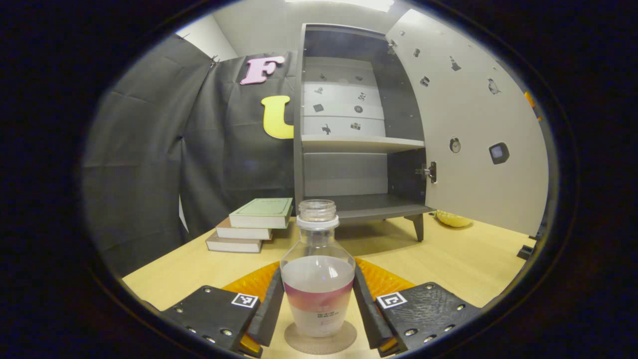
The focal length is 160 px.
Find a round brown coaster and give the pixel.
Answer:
[320,340]

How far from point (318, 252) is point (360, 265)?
4.7cm

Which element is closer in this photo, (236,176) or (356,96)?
(356,96)

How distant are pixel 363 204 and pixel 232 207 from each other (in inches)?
26.13

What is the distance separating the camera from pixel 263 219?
0.410m

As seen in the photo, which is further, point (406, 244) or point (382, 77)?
point (382, 77)

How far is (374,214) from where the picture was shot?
0.364m

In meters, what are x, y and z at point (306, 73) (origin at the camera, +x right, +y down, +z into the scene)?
(-0.057, -0.593, 0.595)

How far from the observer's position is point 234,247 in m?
0.374

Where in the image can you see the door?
[475, 159]

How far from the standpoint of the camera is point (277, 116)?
2.468 feet

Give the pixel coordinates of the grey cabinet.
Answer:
(349,134)

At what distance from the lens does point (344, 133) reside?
2.032ft

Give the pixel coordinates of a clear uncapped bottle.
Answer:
(317, 279)

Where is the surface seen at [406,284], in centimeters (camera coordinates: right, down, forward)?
(6.0, 7.9, 7.5)

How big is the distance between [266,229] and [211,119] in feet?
2.549

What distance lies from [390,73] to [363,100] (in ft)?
0.662

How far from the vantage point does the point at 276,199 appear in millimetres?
633

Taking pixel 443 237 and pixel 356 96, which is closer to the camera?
pixel 443 237

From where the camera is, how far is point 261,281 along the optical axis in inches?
3.60

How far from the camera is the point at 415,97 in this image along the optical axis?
1.194ft
